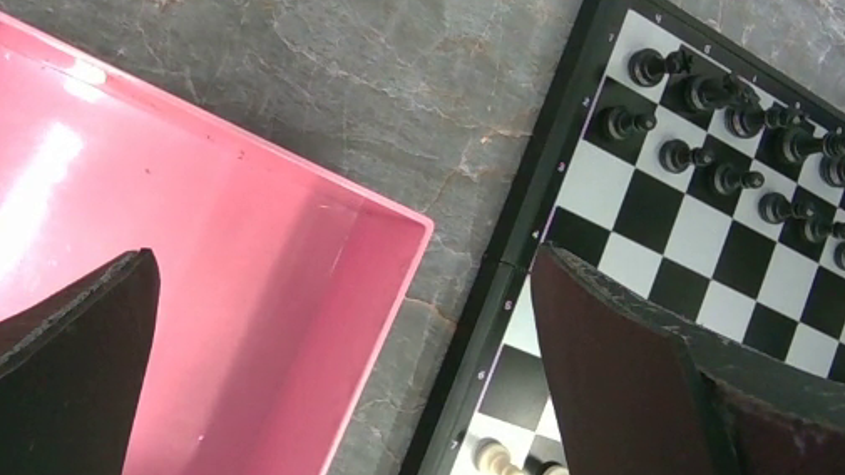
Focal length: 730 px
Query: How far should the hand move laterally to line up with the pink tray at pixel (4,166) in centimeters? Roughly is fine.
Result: 12 centimetres to the left
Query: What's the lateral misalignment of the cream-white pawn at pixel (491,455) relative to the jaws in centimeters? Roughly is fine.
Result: 6 centimetres to the right
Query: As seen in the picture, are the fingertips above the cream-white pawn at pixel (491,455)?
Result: yes
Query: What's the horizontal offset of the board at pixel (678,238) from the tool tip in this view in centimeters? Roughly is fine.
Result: 15 centimetres to the right
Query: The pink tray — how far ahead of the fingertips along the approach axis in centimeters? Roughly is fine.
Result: 9 centimetres
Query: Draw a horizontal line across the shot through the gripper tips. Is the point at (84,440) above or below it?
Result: below
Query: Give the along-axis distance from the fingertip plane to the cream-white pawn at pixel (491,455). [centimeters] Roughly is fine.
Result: 2 centimetres
